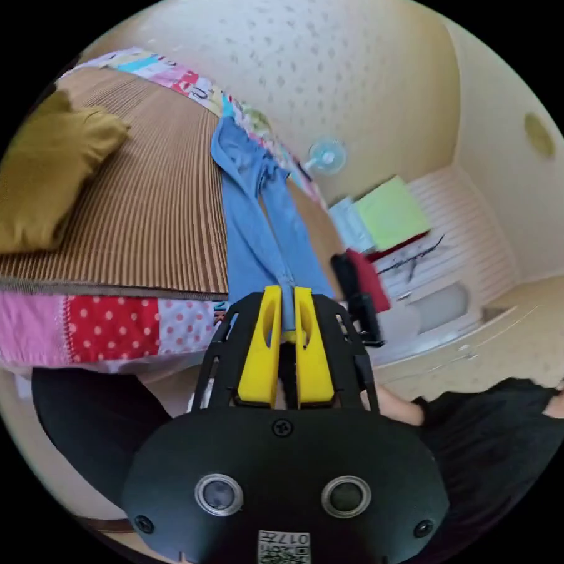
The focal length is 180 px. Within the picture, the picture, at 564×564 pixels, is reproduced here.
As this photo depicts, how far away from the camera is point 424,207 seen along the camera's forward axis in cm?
194.4

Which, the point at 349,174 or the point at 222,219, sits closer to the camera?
the point at 222,219

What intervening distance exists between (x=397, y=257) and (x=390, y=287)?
43.5 cm

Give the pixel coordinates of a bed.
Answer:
(107, 326)

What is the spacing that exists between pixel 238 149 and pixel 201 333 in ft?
2.149

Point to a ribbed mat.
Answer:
(151,216)

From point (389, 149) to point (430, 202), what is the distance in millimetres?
1093

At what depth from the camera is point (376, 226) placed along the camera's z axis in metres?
2.080

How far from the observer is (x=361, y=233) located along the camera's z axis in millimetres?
2074

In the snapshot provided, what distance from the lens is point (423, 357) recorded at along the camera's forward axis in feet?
3.927

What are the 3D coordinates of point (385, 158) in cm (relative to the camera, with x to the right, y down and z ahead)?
(123.9, -153.7, 162.2)

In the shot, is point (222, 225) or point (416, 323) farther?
point (416, 323)

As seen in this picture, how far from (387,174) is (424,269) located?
54.69 inches

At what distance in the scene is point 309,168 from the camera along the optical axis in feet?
4.781

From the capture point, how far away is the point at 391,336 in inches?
79.34

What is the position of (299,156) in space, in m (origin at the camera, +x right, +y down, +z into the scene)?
(0.163, -1.258, 1.499)

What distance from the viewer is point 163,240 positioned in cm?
22.2

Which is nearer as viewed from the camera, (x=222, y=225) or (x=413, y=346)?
(x=222, y=225)

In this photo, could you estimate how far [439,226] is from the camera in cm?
181.3
